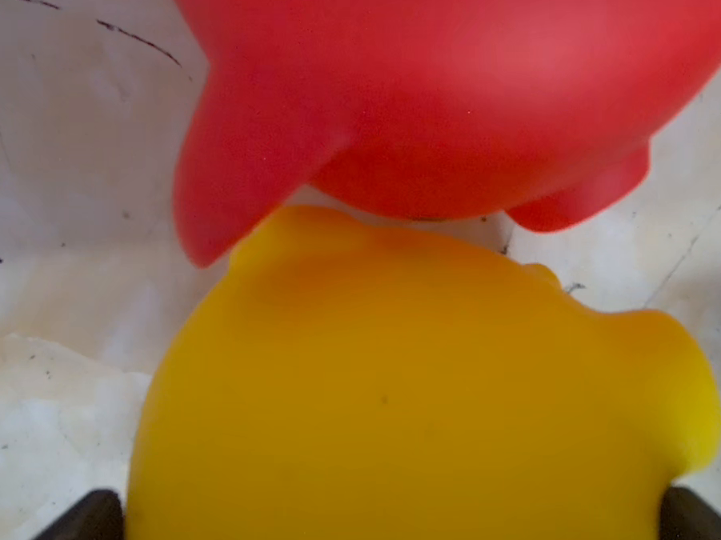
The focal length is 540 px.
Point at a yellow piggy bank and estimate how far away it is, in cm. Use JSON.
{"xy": [474, 513], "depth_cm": 7.0}
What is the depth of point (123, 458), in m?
0.163
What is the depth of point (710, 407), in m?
0.091
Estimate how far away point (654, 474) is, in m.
0.080
